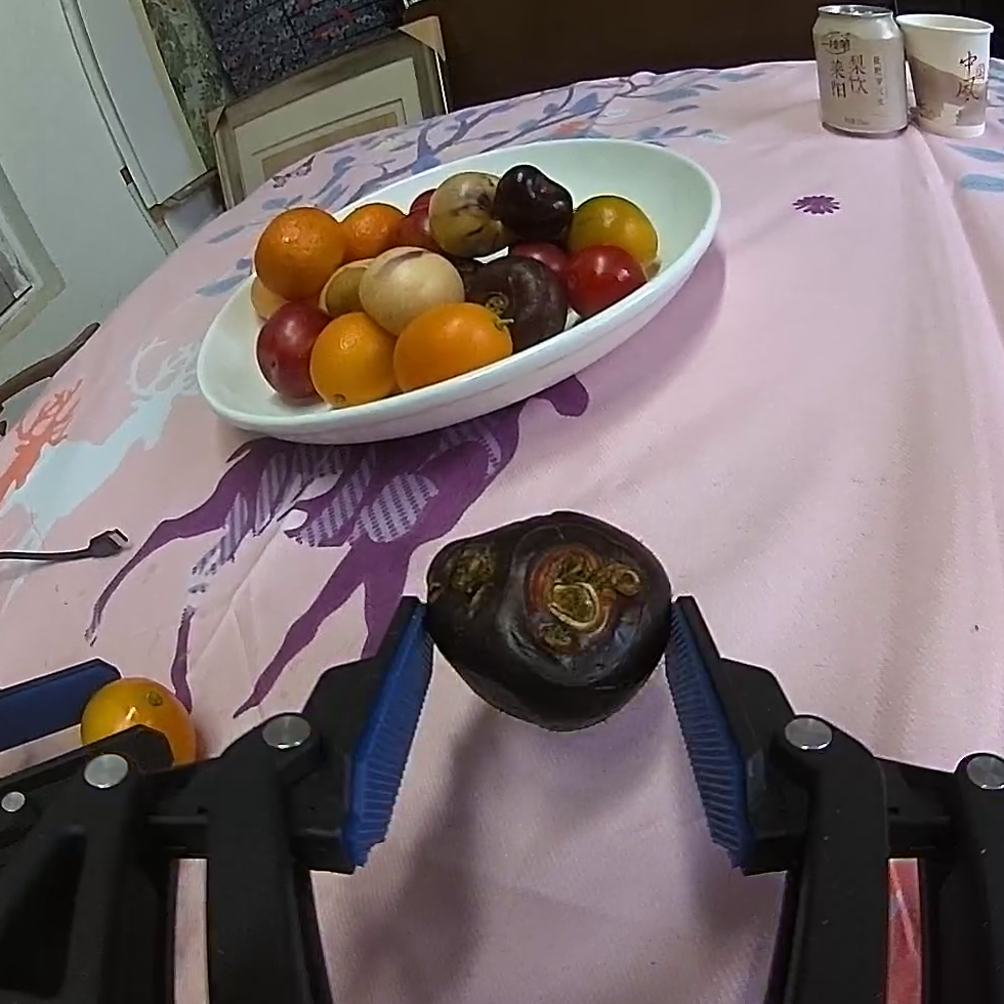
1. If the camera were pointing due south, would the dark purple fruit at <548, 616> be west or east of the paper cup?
East.
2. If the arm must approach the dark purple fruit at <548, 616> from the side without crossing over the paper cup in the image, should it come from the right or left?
Left.
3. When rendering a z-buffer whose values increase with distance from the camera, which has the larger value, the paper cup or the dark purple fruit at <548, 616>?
The paper cup.
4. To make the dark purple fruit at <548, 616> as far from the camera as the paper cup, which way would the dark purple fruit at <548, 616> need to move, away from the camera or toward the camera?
Away from the camera.
